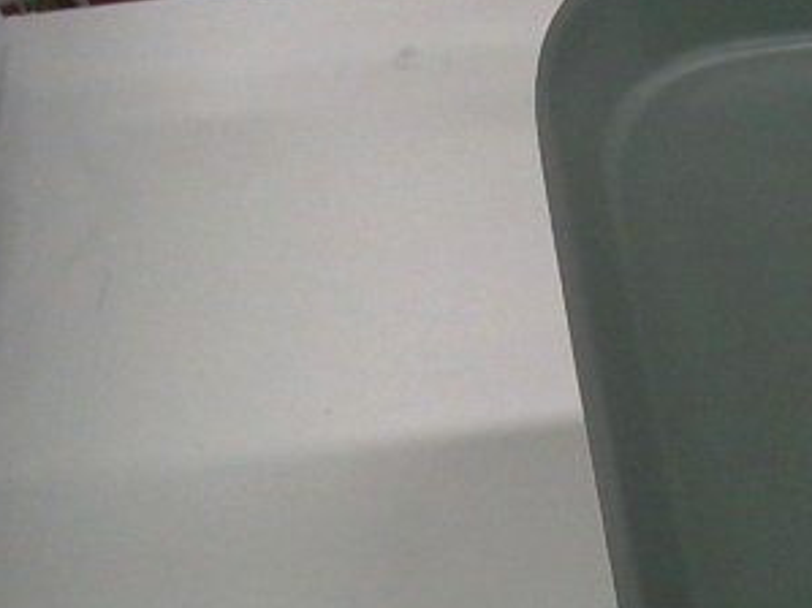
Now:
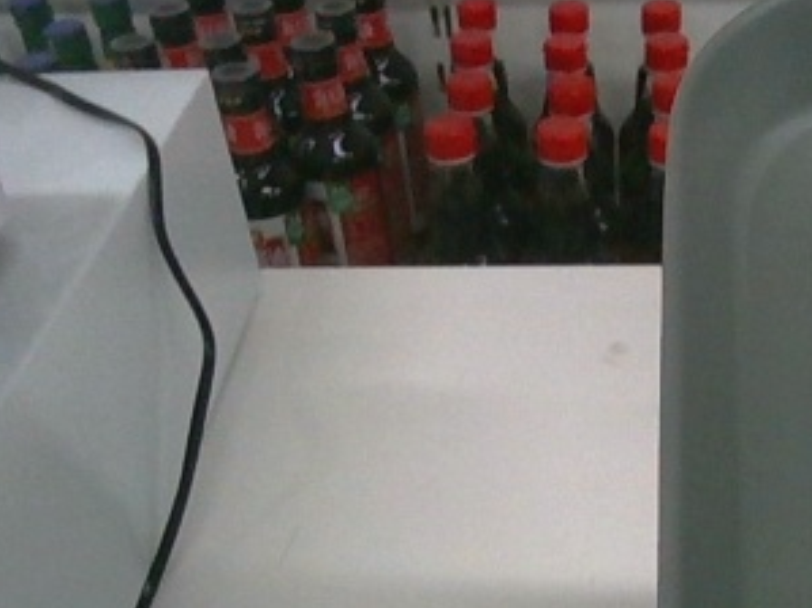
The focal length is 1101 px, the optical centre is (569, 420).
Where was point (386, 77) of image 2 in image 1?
out of view
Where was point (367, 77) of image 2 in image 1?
out of view
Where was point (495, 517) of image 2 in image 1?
[313, 231]
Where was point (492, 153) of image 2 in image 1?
out of view
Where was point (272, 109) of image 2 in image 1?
out of view
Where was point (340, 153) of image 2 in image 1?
out of view
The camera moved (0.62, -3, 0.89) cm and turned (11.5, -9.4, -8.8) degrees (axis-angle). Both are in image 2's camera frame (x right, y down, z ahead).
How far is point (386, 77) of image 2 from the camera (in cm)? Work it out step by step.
In image 1: out of view, so can't triangulate
Depth: about 86.8 cm
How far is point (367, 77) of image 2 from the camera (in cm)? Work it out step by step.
In image 1: out of view, so can't triangulate
Depth: about 83.5 cm
